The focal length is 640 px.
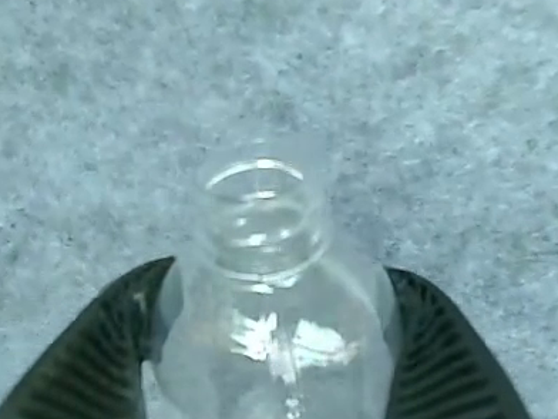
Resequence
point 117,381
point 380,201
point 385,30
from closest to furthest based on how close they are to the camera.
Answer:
point 117,381 → point 385,30 → point 380,201

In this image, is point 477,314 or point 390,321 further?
point 477,314

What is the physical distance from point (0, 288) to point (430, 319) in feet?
0.41

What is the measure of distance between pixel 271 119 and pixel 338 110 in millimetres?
16

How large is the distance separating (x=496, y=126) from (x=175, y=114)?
0.07 metres

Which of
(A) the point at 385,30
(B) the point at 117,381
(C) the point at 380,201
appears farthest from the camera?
(C) the point at 380,201

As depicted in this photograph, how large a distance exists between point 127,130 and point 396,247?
0.237ft

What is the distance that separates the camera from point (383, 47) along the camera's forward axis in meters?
0.14

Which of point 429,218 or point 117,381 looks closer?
point 117,381

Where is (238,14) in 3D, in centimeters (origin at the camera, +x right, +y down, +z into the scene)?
(-0.9, -4.2, 13.7)

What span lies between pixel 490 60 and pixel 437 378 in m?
0.07

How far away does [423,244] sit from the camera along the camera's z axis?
162 millimetres

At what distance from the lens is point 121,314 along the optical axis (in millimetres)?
110

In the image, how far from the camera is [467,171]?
0.495 ft

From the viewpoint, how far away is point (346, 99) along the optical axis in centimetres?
14.5

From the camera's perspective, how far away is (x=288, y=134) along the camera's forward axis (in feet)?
0.49

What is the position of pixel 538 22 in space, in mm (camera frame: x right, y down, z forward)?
(55, -40, 133)

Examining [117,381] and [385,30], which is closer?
[117,381]

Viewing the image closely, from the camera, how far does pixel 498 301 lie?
168 mm

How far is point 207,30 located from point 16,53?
0.04 m

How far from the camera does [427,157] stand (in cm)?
15.0

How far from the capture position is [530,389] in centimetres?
18.2

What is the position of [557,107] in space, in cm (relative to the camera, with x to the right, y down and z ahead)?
(6.3, -2.3, 14.2)
